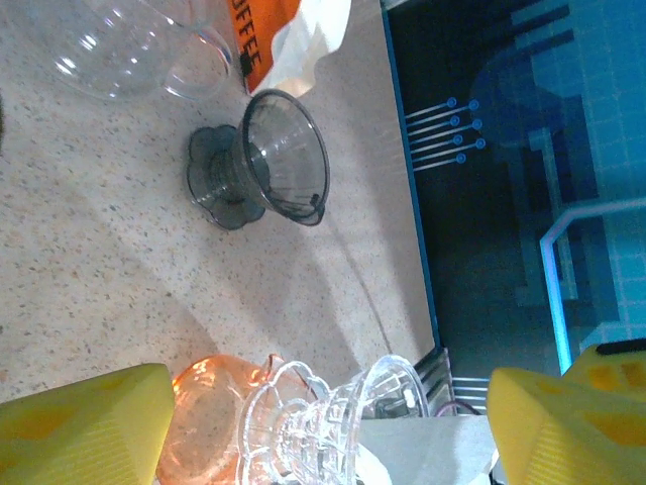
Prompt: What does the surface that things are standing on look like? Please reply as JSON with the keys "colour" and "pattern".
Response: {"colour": "light beige-grey", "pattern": "speckled"}

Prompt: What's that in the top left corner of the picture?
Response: A clear glass jug with a handle

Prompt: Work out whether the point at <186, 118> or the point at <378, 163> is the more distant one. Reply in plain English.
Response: Probably the point at <378, 163>.

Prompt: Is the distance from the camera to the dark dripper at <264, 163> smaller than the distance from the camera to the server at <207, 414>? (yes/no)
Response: no

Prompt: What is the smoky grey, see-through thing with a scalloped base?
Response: It's a cone-shaped coffee dripper.

